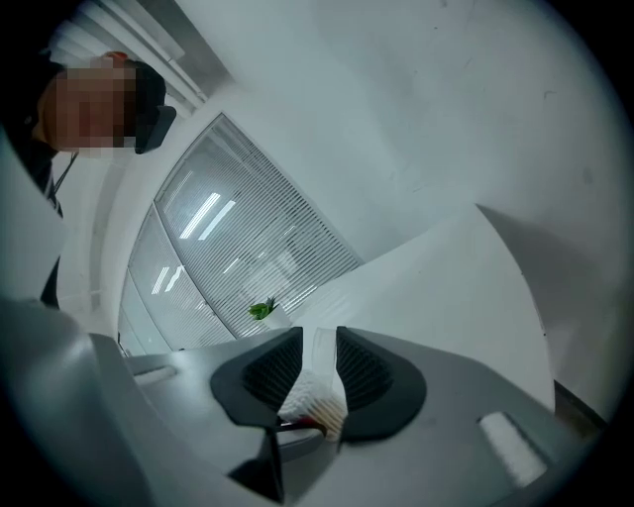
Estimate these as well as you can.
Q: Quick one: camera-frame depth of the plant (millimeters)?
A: 608 mm.
